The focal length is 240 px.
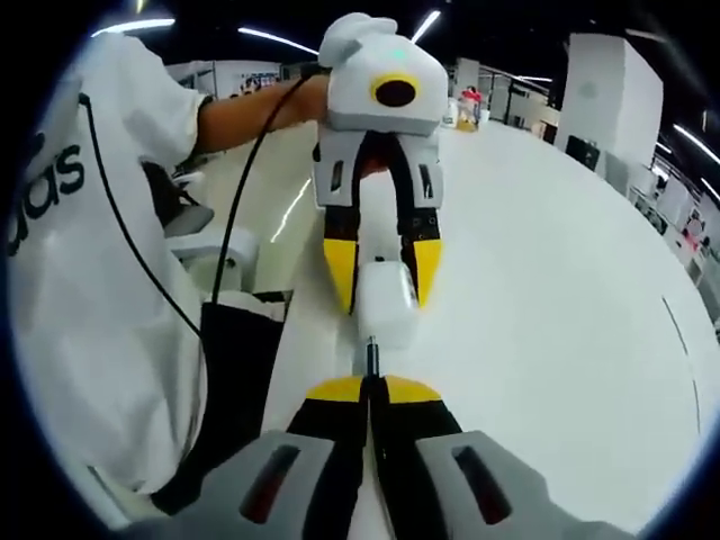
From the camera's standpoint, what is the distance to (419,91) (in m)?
0.102

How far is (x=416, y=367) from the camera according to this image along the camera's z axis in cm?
14.0

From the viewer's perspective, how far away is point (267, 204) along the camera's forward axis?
1.821 m

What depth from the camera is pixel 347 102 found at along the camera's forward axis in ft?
0.361

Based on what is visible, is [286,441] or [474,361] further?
[474,361]

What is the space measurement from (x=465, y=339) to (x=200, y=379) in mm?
315

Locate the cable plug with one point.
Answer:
[370, 356]

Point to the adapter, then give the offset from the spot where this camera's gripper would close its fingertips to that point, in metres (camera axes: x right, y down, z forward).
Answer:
[384,306], offset (-0.005, -0.037, 0.005)

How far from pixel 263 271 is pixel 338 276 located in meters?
1.288

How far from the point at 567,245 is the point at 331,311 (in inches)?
12.31

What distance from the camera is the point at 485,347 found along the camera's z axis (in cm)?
14.9

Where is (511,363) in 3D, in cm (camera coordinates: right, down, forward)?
(9.8, 6.3, 13.8)

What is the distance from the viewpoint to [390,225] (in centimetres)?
24.8

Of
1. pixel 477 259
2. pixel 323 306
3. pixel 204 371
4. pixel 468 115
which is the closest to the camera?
pixel 323 306

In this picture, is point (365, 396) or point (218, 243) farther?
point (218, 243)

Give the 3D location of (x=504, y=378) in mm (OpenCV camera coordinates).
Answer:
(89, 70, 130)

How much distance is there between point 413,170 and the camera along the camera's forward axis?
0.505ft

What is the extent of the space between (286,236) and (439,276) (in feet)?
4.843

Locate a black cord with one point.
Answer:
(234, 204)

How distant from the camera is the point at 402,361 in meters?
0.143
